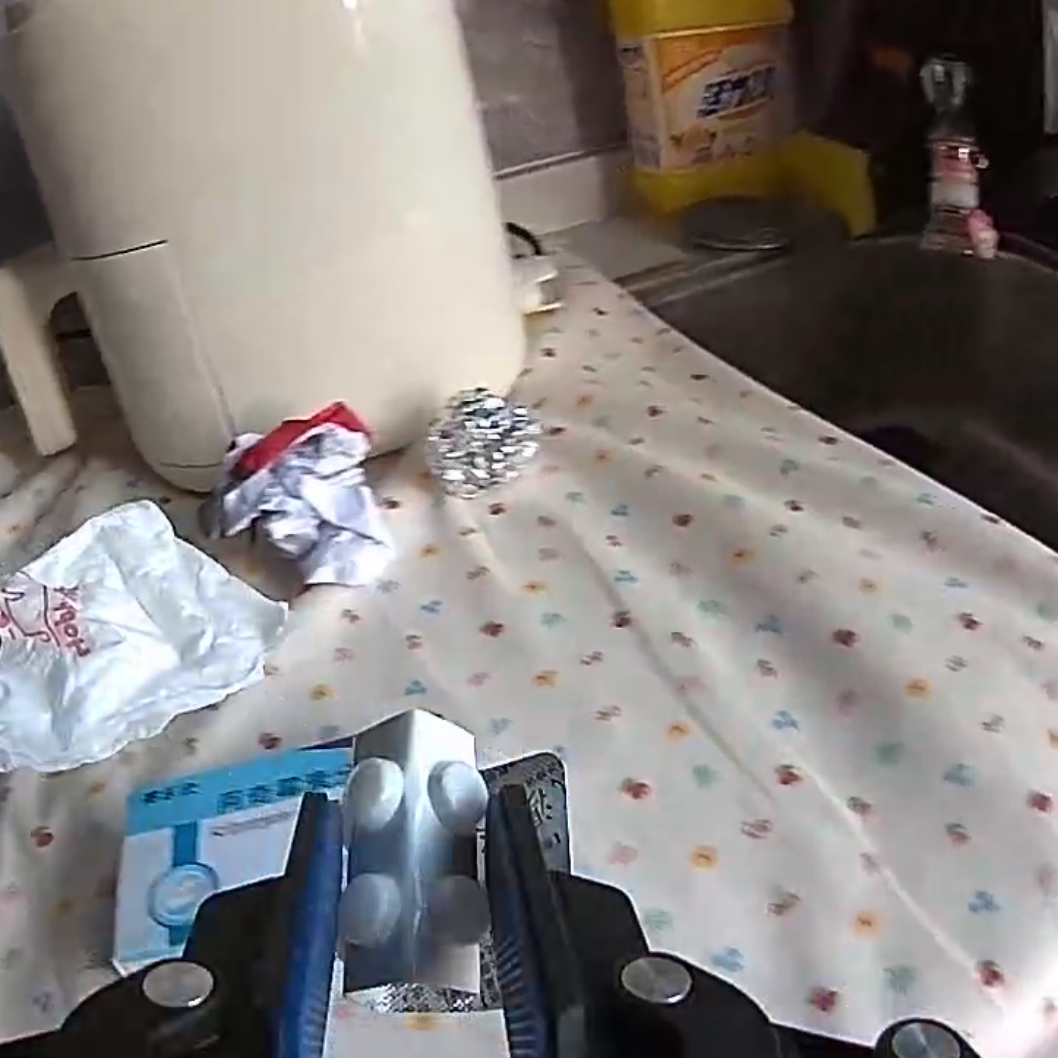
In this image, is the foil ball seen at (483,444) narrower than 3 inches? Answer yes or no.
yes
Could you check which is nearer to the camera, the silver blister pack seen at (414,883) or the yellow soap bottle seen at (700,63)?
the silver blister pack
which one is more distant the steel sink seen at (992,400) or the foil ball seen at (483,444)
the steel sink
